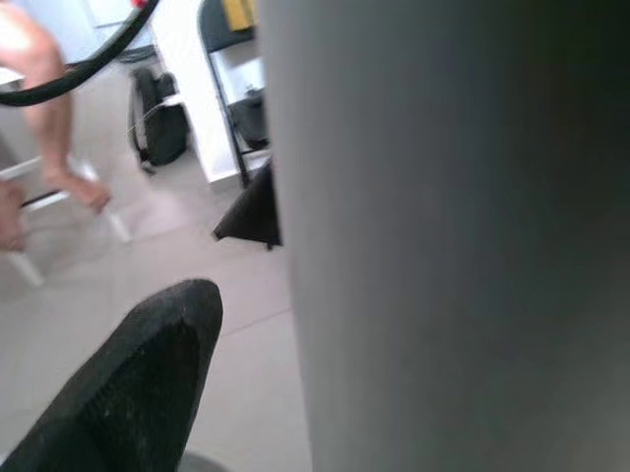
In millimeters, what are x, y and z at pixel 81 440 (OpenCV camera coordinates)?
(-34, 30, 58)

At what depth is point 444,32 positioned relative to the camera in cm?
6.9

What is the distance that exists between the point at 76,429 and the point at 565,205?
0.278ft

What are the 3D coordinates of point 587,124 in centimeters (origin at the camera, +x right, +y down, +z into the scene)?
(4.4, -1.7, 6.3)

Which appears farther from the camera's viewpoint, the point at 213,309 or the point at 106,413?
the point at 213,309

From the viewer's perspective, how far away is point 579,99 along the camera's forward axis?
0.063 metres

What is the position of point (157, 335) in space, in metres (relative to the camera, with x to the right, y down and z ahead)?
(-0.028, 0.019, 0.073)

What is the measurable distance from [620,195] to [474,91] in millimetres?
29

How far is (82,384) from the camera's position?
6.2 centimetres

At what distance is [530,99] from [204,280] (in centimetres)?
7.5

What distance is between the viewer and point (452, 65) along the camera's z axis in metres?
0.069

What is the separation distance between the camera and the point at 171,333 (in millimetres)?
76

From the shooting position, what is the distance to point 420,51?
7.2cm

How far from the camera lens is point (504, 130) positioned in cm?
6.8

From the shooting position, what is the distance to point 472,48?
6.8cm

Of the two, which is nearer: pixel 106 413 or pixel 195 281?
pixel 106 413

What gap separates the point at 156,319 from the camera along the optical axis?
75 mm

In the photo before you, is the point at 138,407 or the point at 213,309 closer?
the point at 138,407

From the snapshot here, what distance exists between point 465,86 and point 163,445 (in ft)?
0.268

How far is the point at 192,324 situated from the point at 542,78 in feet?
0.254
